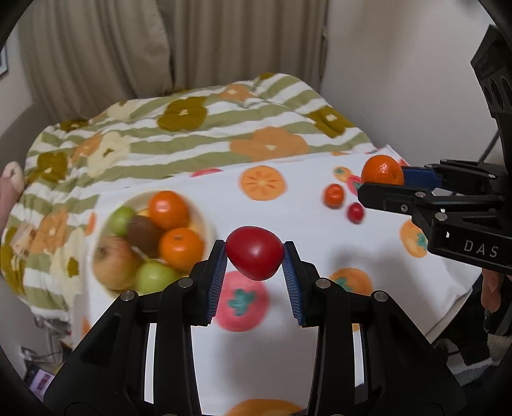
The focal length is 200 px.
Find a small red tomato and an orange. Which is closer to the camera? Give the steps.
Small red tomato: pixel (333, 194), depth ≈ 30.9 cm
Orange: pixel (381, 168), depth ≈ 12.4 cm
Depths: 12.4 < 30.9
Answer: orange
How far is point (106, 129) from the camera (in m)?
0.767
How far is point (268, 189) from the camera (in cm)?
34.8
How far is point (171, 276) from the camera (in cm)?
20.5
